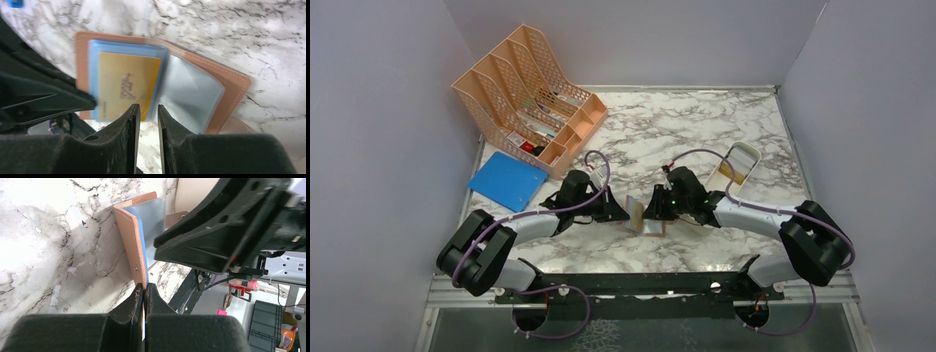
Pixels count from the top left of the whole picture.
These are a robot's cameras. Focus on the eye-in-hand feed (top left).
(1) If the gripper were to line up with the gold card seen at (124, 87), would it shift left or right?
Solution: left
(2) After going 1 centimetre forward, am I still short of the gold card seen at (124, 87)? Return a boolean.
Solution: True
